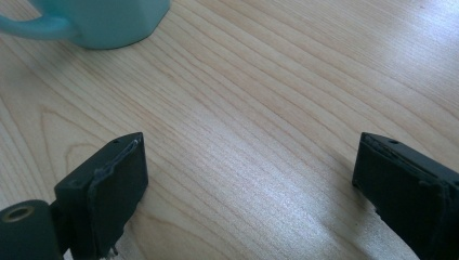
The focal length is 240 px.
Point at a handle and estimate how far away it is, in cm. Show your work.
Pixel: (50, 27)
Edges: (39, 17), (39, 39)
Apparent size = 39 - 17 = 22 px
True size ≈ 1.1 cm
Distance from the camera = focal length · true size / apparent size = 240 · 1.1 / 22 = 12.0 cm
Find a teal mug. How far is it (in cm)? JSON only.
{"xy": [100, 24], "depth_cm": 12.2}
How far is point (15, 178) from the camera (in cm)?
10.1
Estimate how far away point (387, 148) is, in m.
0.072
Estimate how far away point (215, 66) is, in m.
0.129
